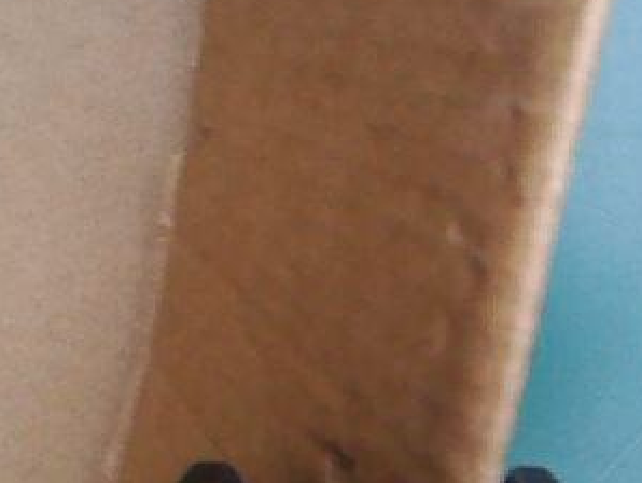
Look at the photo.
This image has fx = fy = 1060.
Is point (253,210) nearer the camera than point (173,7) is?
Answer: yes
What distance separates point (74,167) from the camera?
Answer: around 19.6 centimeters
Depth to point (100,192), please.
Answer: around 19.6 centimeters
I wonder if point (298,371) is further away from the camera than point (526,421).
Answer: no
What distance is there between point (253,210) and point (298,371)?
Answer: around 3.1 centimeters
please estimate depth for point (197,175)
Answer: around 18.5 centimeters
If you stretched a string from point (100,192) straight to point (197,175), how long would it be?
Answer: around 2.2 centimeters
